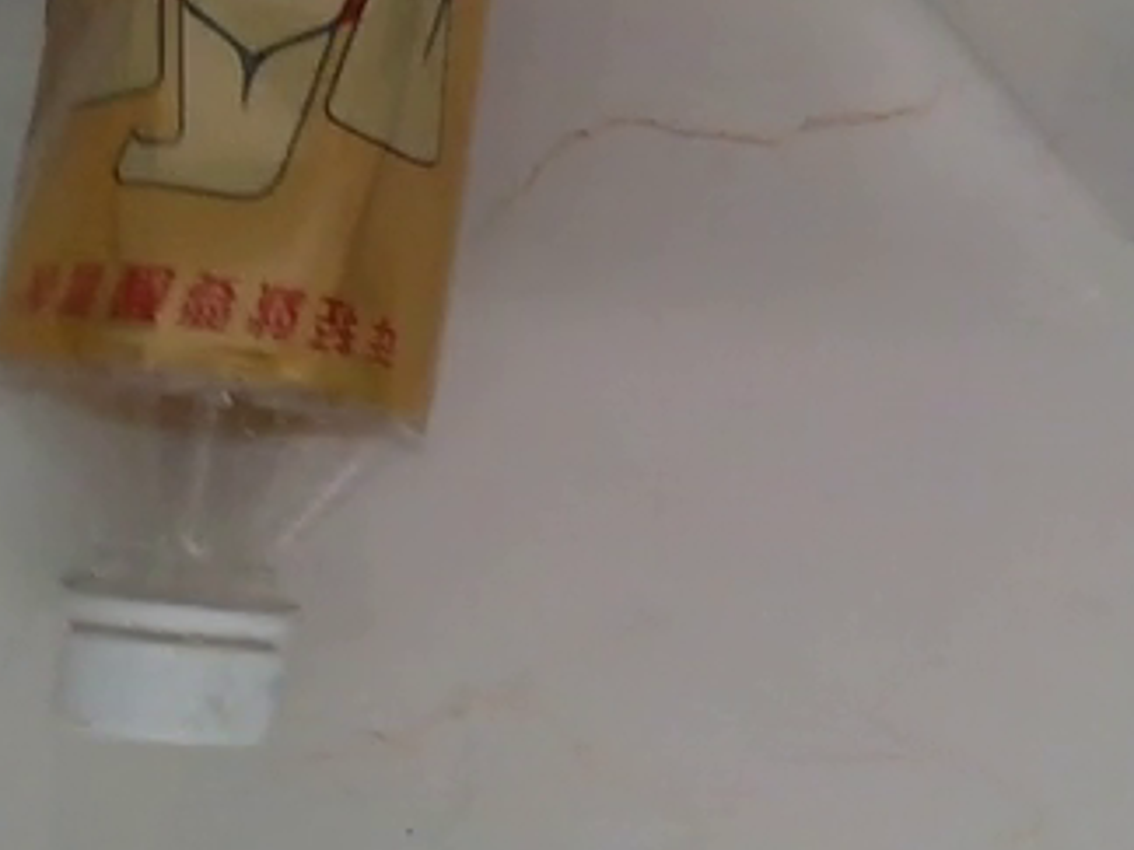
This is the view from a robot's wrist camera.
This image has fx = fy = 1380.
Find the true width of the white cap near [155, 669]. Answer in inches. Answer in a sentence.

The white cap near [155, 669] is approximately 0.7 inches in width.

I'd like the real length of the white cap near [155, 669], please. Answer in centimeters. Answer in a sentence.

Judging from the image, the white cap near [155, 669] is about 2.8 centimeters long.

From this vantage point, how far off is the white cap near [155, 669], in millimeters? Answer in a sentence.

The white cap near [155, 669] is at a depth of 177 millimeters.

